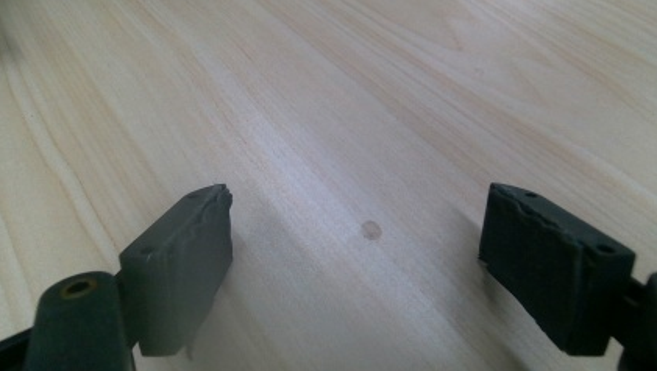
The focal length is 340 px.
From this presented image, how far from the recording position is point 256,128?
0.126 m

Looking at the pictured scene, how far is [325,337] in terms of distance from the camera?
0.091 m

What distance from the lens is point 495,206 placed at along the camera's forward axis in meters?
0.083

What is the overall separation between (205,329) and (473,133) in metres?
0.110

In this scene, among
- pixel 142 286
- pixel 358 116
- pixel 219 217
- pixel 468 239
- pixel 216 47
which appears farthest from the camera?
pixel 216 47

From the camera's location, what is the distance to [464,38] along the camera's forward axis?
15.1 centimetres

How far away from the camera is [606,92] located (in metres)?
0.135

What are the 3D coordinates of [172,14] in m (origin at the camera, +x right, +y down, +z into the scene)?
(-0.075, -0.082, 0.161)

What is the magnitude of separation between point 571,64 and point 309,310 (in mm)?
146

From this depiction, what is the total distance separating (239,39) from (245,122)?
4.9cm

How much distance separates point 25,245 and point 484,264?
0.142 m

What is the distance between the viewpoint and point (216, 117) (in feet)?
0.425

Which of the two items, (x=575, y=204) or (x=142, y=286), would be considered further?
(x=575, y=204)

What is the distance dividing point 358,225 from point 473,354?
1.85 inches

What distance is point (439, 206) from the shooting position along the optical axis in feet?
0.362

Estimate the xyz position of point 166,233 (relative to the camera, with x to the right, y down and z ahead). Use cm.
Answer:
(-3.2, 0.9, 6.7)

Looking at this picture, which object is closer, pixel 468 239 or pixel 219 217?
pixel 219 217

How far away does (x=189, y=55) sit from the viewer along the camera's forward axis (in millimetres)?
147

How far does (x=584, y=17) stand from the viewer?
157 millimetres

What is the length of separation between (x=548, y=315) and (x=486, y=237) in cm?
2.6

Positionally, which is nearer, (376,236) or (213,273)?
(213,273)

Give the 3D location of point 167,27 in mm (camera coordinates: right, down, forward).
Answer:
(-75, -74, 157)

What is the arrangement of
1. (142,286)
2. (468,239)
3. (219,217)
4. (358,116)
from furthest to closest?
(358,116)
(468,239)
(219,217)
(142,286)
